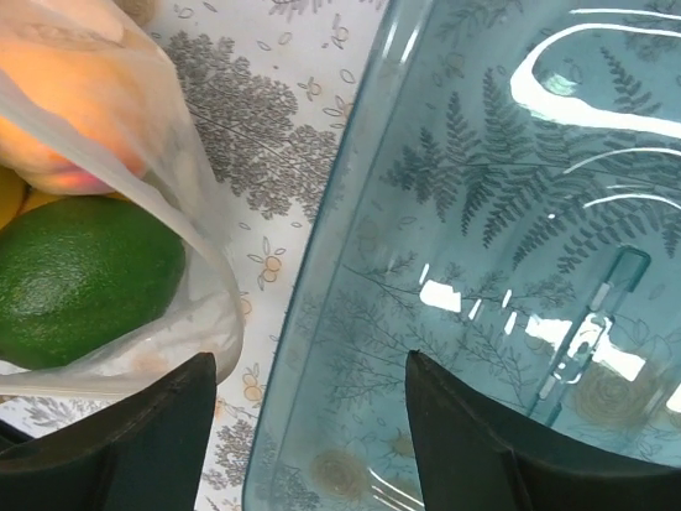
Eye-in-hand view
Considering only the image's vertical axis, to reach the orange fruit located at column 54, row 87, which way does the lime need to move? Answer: Up
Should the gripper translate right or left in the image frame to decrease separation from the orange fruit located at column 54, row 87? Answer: Left
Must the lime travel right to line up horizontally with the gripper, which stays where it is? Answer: Yes
